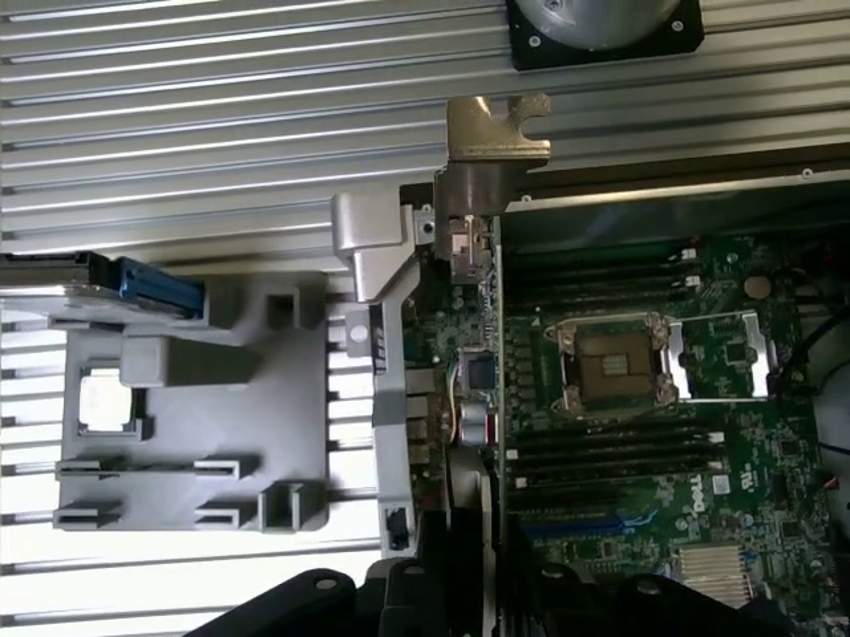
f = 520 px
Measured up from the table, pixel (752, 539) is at 0.7 inches.
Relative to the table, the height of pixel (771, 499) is 0.7 inches.
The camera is 16.7 inches above the table.
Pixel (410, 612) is 13.1 inches above the table.
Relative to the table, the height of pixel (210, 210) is 0.0 inches.
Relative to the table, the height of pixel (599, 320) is 0.8 inches.
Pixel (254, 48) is 0.0 inches above the table.
